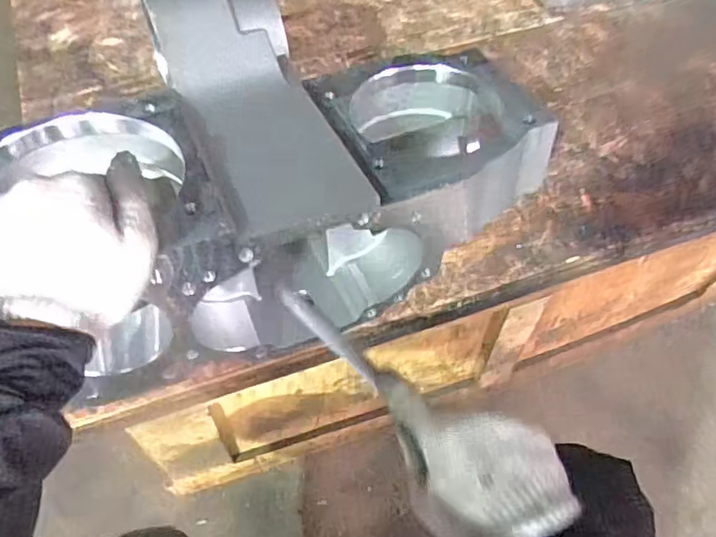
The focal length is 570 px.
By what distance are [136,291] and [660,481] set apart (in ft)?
2.80

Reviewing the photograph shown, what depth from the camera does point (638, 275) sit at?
2.871ft

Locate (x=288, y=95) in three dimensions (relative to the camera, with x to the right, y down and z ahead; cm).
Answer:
(-5.9, -14.3, 48.7)

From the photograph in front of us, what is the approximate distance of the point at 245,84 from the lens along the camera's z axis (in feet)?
1.58

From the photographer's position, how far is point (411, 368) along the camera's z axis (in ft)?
2.72

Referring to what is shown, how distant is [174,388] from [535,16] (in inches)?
26.85

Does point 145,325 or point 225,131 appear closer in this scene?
point 145,325

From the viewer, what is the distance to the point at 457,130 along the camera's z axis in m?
0.56

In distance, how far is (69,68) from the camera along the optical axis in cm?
72.3

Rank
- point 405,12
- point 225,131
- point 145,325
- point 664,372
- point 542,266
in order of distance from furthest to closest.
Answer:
1. point 664,372
2. point 405,12
3. point 542,266
4. point 225,131
5. point 145,325

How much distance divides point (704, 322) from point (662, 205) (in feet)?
1.79

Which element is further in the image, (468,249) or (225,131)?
(468,249)

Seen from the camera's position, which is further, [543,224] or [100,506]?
[100,506]

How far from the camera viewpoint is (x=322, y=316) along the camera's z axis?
1.598 ft

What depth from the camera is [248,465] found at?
2.844 ft

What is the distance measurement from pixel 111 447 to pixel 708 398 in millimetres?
990

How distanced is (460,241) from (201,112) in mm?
275

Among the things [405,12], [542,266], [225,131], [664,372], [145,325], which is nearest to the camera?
[145,325]

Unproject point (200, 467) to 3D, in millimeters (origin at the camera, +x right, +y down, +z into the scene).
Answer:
(-229, 289, 807)

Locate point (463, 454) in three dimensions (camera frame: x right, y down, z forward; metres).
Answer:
(0.065, 0.116, 0.353)

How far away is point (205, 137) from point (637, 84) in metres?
0.54

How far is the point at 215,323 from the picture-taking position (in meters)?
0.43

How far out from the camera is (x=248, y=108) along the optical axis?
47.7cm
